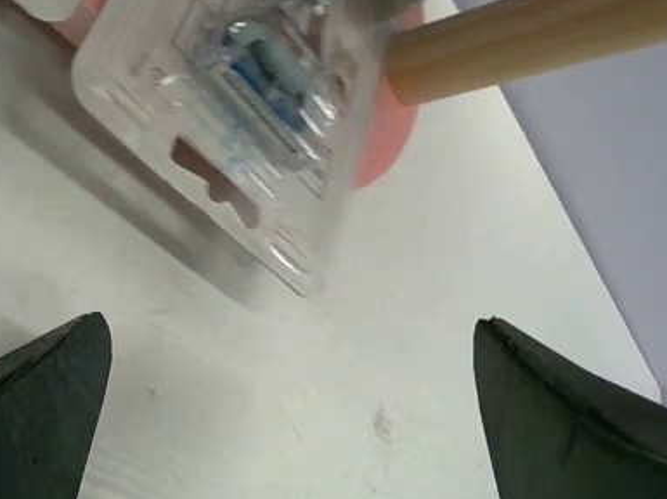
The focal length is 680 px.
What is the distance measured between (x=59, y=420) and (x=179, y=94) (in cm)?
8.9

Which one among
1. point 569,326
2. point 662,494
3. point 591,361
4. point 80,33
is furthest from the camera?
point 591,361

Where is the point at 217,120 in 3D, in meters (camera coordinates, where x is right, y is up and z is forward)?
(-0.031, 0.035, 0.184)

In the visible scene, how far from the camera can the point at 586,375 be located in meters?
0.109

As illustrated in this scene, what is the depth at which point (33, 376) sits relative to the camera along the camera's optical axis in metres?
0.109

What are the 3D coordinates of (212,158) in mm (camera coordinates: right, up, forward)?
(-33, 24, 182)

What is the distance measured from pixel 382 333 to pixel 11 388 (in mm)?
215

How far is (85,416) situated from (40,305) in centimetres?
4.6

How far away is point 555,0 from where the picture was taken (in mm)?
234

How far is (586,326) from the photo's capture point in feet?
1.920

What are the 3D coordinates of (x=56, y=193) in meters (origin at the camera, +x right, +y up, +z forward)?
(-0.072, 0.015, 0.175)

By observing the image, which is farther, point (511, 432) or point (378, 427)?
point (378, 427)

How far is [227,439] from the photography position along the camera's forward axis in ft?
0.715

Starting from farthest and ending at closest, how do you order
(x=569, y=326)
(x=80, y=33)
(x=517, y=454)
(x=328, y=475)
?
1. (x=569, y=326)
2. (x=328, y=475)
3. (x=80, y=33)
4. (x=517, y=454)

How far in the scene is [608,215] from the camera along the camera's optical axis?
1.886 ft

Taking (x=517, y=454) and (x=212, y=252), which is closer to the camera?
(x=517, y=454)

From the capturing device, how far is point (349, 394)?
0.277 m

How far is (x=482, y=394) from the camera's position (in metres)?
0.146

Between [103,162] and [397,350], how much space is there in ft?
0.563

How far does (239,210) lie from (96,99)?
0.051 meters

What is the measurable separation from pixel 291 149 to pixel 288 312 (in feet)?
0.224

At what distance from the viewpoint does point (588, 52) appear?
23.7 centimetres

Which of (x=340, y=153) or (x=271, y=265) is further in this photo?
(x=340, y=153)
